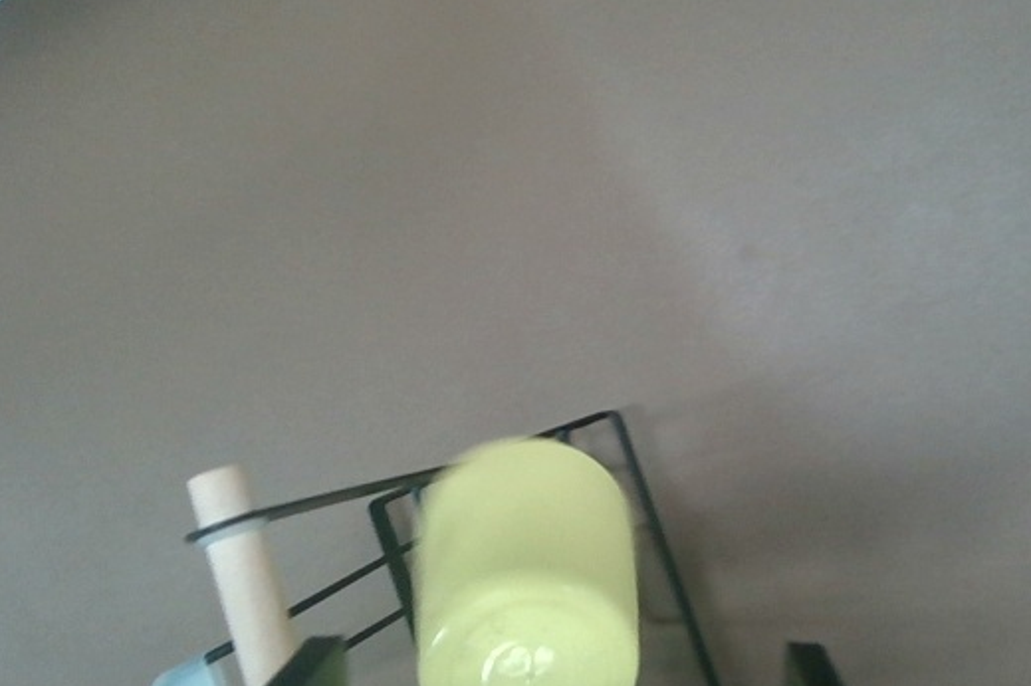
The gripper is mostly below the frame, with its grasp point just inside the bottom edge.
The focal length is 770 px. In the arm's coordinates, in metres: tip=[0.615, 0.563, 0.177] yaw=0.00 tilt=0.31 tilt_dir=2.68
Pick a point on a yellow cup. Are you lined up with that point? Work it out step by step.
Yellow cup: pixel (530, 597)
Where the gripper would land: (573, 661)
Offset right in the image ≈ -0.007 m
Offset up in the image ≈ 0.015 m
Image right, in the arm's axes = (cos(yaw), sin(yaw)) = (cos(0.00), sin(0.00)) = (1.000, 0.000)
Image up, in the arm's axes = (-sin(yaw), cos(yaw)) = (0.000, 1.000)
Move = offset right × image right + offset up × image up = -0.007 × (1.000, 0.000) + 0.015 × (0.000, 1.000) = (-0.007, 0.015) m
Goal = tip + move = (0.615, 0.563) + (-0.007, 0.015) = (0.608, 0.578) m
Distance to move = √((-0.007)² + 0.015²) = 0.017 m
Lined up (within 0.02 m)? 0.017 < 0.02, so yes
